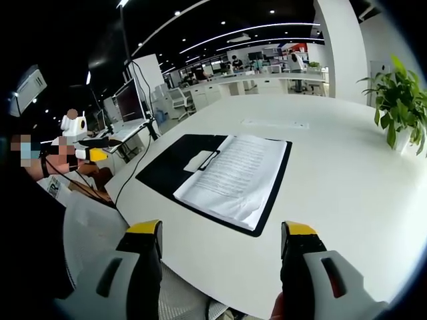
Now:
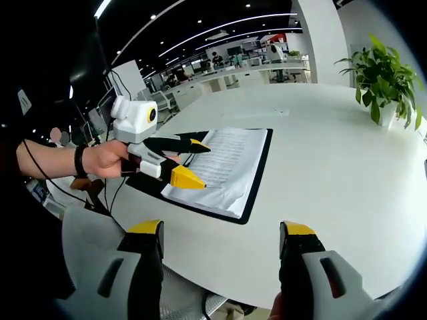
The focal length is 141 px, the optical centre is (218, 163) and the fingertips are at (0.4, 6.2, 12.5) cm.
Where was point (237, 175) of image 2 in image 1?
[254, 186]
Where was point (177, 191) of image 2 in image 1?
[191, 194]
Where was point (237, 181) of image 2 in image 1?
[254, 192]
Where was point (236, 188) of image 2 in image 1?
[253, 199]
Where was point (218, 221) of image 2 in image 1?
[231, 231]
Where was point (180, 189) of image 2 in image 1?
[194, 193]
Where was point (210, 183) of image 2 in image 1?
[226, 191]
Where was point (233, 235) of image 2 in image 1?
[245, 247]
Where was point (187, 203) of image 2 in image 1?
[200, 209]
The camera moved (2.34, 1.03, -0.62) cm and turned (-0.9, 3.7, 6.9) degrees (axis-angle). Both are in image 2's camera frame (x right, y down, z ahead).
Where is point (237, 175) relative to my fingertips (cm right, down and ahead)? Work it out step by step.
Match in image 1: (254, 186)
Lens distortion: too large to triangulate
Estimated depth ≈ 30.6 cm
Right of the camera ≈ 4.0 cm
Down from the camera ≈ 2.8 cm
Offset = (right, down, depth) - fingertips = (4.0, 2.8, 30.6) - (0.4, 6.2, 12.5) = (3.6, -3.4, 18.1) cm
Is that point where the fingertips would close? no
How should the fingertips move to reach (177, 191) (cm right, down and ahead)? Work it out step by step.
Match in image 1: (191, 194)
Lens distortion: small
With the camera's turn undone = (191, 194) rotated by (0.9, -3.7, -6.9) degrees = (185, 196)
Parallax in x = 185 - 177 = 8 px, too small to triangulate
Estimated depth ≈ 32.8 cm
Right of the camera ≈ -10.2 cm
Down from the camera ≈ 6.8 cm
Offset = (right, down, depth) - fingertips = (-10.2, 6.8, 32.8) - (0.4, 6.2, 12.5) = (-10.6, 0.6, 20.3) cm
Is that point where the fingertips would close? no
